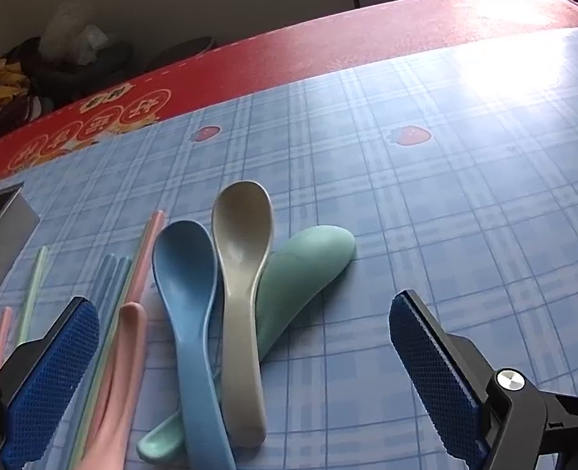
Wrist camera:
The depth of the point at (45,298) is 9.4 in.
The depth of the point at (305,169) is 10.2 in.
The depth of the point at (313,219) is 8.9 in.
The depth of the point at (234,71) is 16.9 in.
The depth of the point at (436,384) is 3.4 in.
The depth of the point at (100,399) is 6.6 in.
